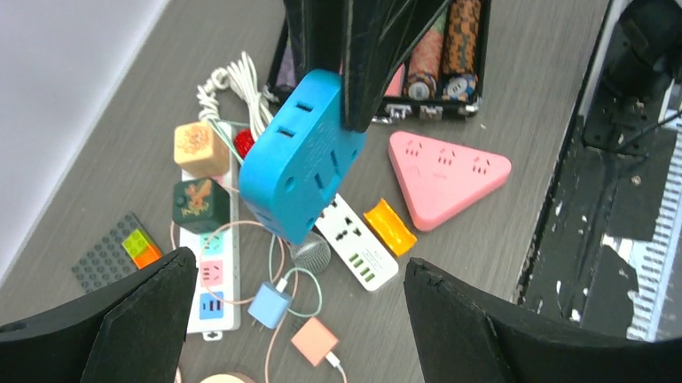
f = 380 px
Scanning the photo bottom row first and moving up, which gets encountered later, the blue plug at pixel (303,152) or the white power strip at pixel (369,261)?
the blue plug
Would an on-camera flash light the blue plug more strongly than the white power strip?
yes
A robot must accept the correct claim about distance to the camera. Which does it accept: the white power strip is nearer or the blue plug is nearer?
the blue plug is nearer
